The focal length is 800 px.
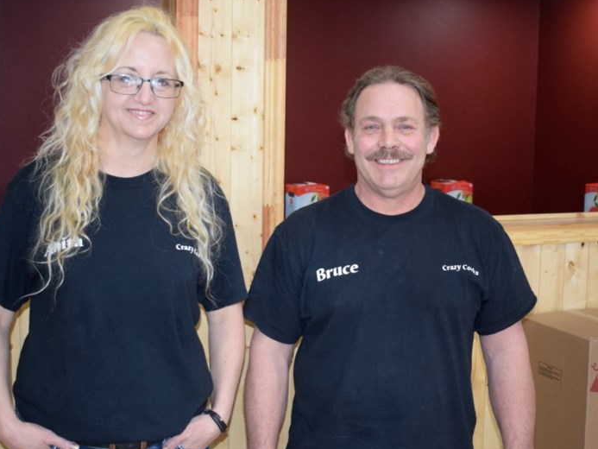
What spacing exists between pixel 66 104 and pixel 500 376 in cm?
105

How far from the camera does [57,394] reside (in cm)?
138

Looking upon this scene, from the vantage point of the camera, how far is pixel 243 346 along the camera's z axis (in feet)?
5.29

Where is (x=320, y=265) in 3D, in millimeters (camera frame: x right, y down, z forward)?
(43, 82, 1607)

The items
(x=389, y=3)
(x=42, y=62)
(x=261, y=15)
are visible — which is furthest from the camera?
(x=389, y=3)

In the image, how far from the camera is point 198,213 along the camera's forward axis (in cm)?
150

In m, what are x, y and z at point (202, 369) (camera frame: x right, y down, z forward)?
(-0.18, 0.28, 1.52)

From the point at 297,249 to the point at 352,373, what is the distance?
0.27 m

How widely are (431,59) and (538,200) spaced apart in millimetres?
1171

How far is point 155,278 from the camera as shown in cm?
141

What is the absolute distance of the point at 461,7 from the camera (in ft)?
16.5

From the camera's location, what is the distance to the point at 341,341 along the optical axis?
1585 mm

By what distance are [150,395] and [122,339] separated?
0.11 metres

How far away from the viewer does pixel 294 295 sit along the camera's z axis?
164cm

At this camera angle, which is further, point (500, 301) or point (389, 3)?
point (389, 3)

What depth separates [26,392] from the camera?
1.41 metres

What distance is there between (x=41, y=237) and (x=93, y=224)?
0.30 ft

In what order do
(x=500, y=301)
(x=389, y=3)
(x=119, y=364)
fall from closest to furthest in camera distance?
(x=119, y=364) < (x=500, y=301) < (x=389, y=3)

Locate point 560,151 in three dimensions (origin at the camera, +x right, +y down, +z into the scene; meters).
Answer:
(1.64, -0.46, 5.04)

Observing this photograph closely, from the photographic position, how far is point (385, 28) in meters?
4.79

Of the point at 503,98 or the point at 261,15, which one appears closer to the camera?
the point at 261,15

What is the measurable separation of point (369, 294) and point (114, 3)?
2968 mm
